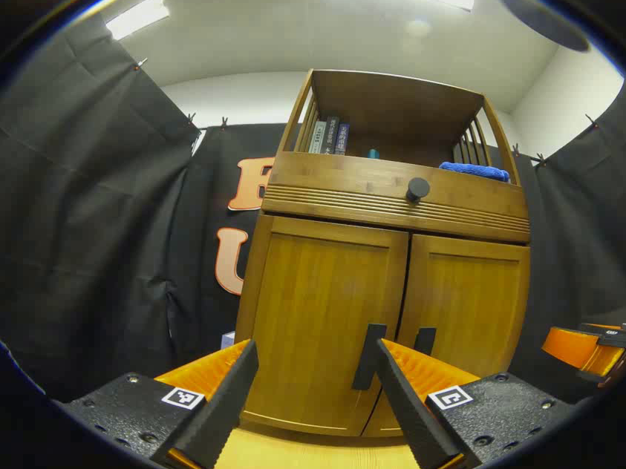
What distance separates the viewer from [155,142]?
85.7 centimetres

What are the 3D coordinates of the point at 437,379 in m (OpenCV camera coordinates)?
(0.059, 0.080, 0.083)

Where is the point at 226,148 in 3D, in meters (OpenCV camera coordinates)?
(-0.454, -0.505, 1.113)

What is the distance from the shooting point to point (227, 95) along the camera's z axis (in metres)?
1.903

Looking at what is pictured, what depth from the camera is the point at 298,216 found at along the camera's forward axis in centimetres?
42.8

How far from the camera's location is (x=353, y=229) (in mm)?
400

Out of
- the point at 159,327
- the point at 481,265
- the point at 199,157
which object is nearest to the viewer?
the point at 481,265

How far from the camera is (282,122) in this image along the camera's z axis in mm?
1099

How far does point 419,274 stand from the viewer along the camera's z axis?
37.3cm

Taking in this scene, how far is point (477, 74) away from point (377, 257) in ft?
7.455

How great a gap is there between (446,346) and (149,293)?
107.6cm

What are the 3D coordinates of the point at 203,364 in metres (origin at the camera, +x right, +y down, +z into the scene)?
(-0.059, 0.080, 0.100)

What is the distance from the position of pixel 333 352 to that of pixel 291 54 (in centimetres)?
253.2

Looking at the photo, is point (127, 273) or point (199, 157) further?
point (199, 157)

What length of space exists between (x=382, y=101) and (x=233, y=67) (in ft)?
7.386

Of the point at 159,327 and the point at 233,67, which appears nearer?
the point at 159,327

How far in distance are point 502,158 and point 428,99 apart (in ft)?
1.115

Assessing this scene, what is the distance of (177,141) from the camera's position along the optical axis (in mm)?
1019

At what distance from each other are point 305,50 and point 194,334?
2589 millimetres

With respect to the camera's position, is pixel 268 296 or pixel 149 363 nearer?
pixel 268 296

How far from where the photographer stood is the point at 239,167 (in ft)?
3.428

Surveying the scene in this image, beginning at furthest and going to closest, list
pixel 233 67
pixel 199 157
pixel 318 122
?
pixel 233 67 → pixel 199 157 → pixel 318 122

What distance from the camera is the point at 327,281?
389mm
